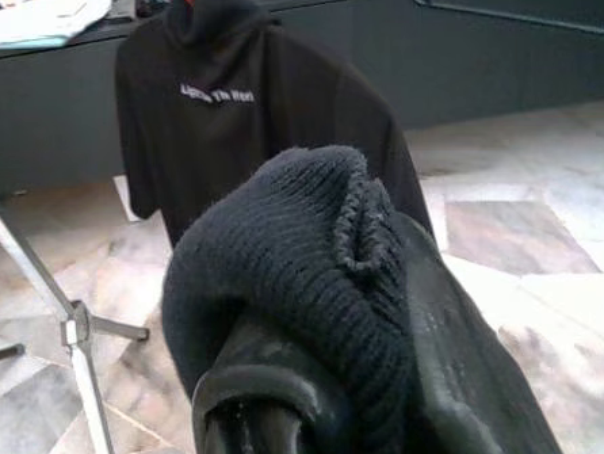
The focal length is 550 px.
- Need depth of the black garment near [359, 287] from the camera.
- 0.064 m.
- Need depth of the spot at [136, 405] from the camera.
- 1.018 m.
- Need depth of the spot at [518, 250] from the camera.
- 1.262 m.
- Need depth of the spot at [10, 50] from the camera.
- 1.014 m.
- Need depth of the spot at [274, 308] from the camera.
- 0.063 m.
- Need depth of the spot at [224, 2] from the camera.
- 0.452 m.
